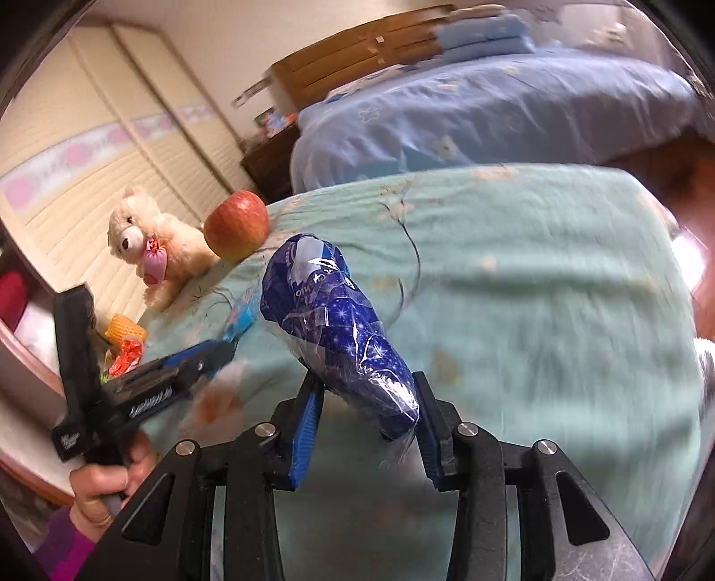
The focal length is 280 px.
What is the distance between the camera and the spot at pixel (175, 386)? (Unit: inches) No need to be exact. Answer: Roughly 6 in.
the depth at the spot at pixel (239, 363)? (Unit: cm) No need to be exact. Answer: It's about 20 cm away.
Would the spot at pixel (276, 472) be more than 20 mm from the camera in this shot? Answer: yes
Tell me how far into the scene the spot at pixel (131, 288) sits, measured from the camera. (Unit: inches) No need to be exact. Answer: Its depth is about 24 in.
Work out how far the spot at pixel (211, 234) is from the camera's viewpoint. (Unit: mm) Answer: 296 mm.
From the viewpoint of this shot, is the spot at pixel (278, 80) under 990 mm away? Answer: no
